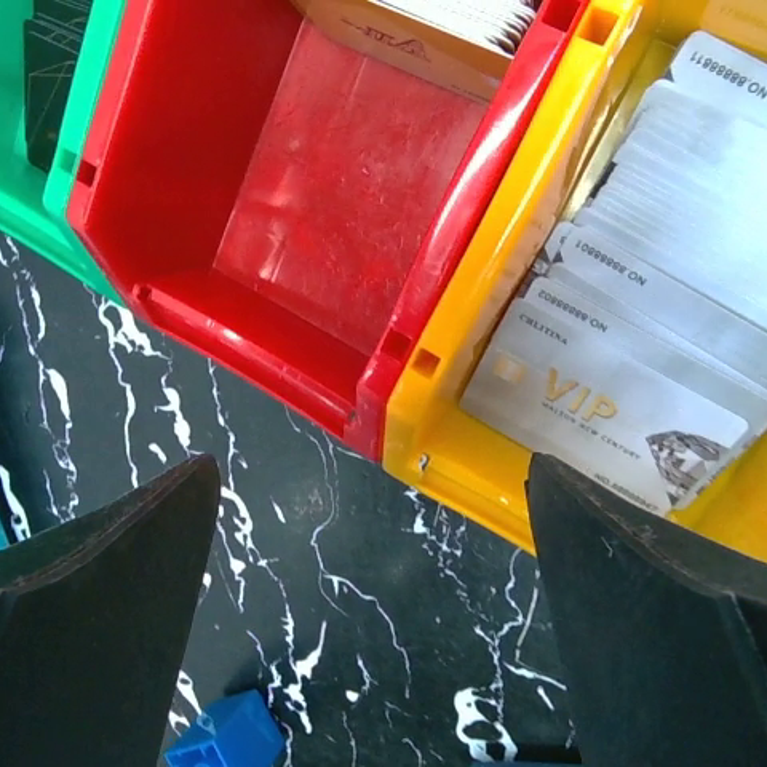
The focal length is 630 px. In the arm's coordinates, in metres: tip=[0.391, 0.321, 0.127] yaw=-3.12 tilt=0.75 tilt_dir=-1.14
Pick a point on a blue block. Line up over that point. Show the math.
Blue block: pixel (237, 734)
Spot straight below the gripper: (422, 431)
Offset right in the picture ~ -0.099 m
Offset up in the picture ~ -0.163 m
Picture right, in the arm's axes = (cos(yaw), sin(yaw)) = (cos(-3.12), sin(-3.12)) = (-1.000, -0.022)
Picture up, in the arm's axes = (-sin(yaw), cos(yaw)) = (0.022, -1.000)
Move = offset right * picture right + offset up * picture up = -0.099 * (-1.000, -0.022) + (-0.163) * (0.022, -1.000) = (0.095, 0.165) m
New position = tip + move = (0.391, 0.321) + (0.095, 0.165) = (0.486, 0.486) m
Distance to move = sqrt(0.095**2 + 0.165**2) = 0.190 m
Lined up before the move (within 0.02 m)? 0.190 >= 0.02, so no
